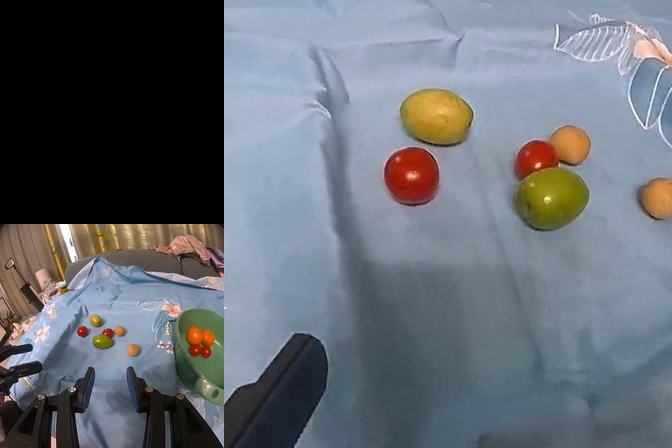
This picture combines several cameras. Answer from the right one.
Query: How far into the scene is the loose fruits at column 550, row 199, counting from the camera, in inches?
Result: Around 9.0 inches.
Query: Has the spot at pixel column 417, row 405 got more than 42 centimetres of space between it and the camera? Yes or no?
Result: No.
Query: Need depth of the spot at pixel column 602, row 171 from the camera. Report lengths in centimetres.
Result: Around 28.3 centimetres.
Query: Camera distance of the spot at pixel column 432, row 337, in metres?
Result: Around 0.203 metres.
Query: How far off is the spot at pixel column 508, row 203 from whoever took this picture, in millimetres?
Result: Around 259 millimetres.
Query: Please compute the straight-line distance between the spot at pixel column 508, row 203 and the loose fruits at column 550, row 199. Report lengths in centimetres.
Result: Around 3.5 centimetres.
